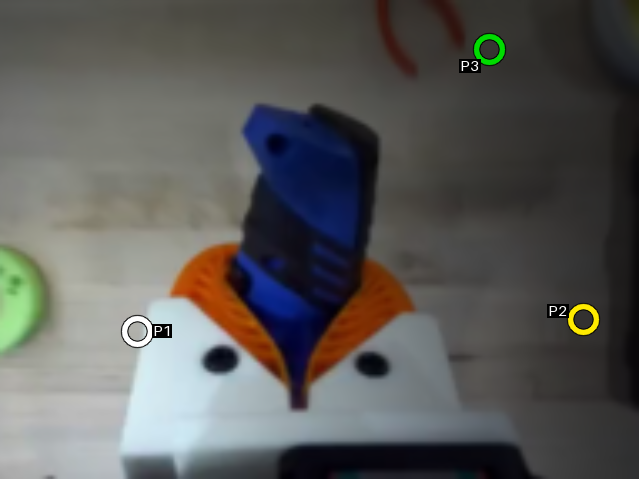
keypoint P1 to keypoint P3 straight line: 37.1 cm.
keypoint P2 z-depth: 41.3 cm.
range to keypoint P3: 40.2 cm.
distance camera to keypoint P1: 40.3 cm.
